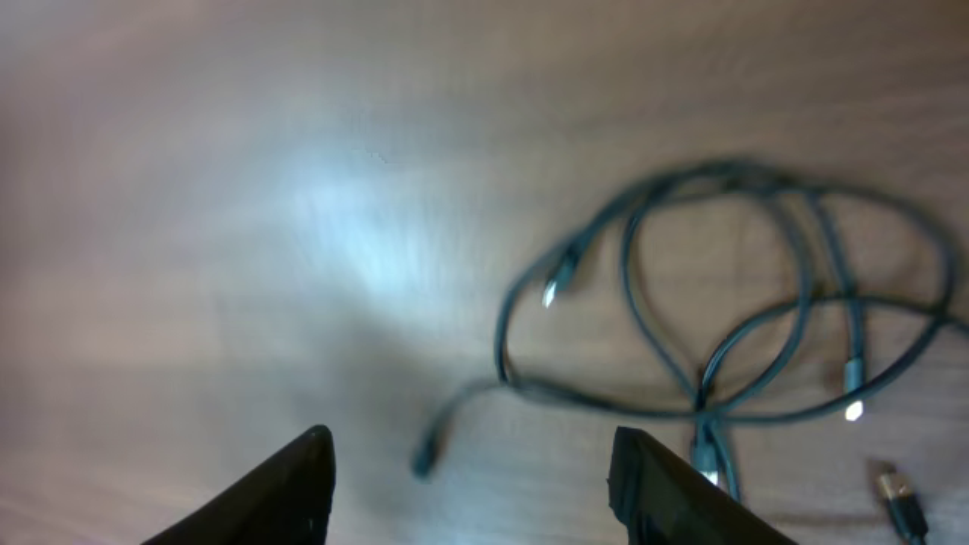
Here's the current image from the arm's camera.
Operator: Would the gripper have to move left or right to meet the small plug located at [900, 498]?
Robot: right
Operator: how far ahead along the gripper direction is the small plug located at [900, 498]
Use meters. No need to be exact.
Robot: approx. 0.12 m
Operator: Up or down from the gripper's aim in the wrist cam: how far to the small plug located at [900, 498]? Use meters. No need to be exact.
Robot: down 0.15 m
